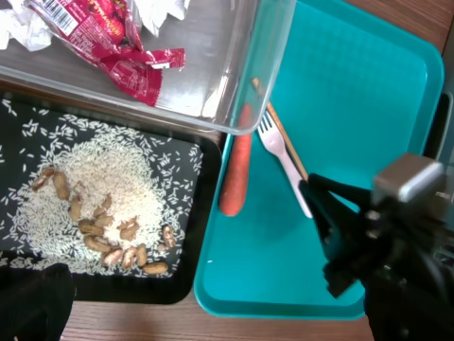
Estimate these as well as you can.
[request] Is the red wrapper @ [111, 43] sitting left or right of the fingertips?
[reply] Left, that's it.
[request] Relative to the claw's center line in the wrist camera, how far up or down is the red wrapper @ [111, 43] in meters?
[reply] 0.054 meters up in the wrist view.
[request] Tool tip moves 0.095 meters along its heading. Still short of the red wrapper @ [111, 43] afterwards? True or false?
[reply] true
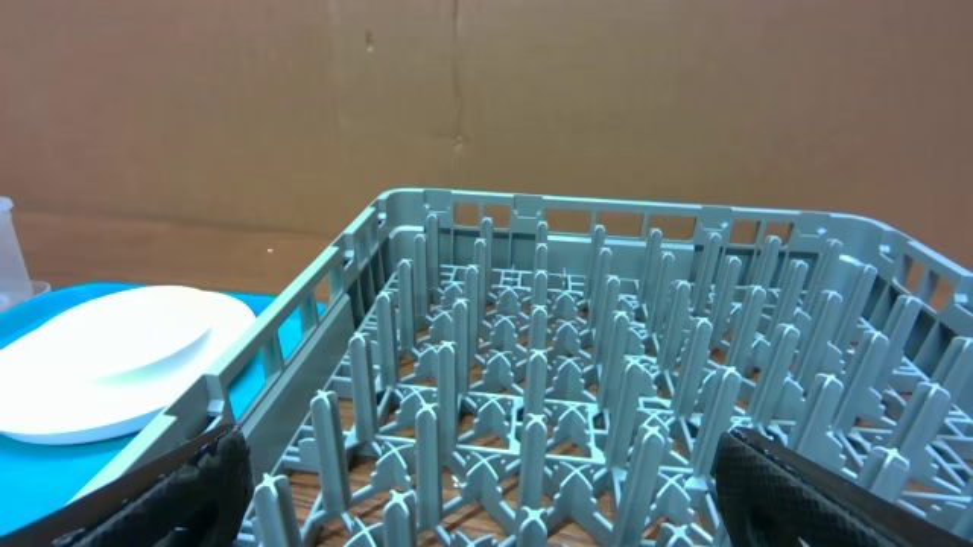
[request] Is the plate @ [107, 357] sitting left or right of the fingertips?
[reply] Left, that's it.
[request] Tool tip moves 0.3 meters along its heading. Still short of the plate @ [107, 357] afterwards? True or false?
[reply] false
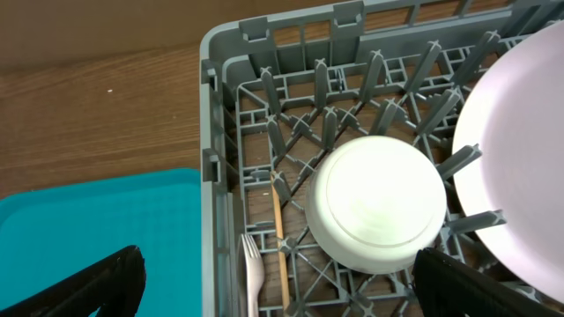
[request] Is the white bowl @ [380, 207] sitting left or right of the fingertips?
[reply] Right, that's it.
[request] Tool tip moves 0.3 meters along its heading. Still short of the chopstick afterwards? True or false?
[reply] false
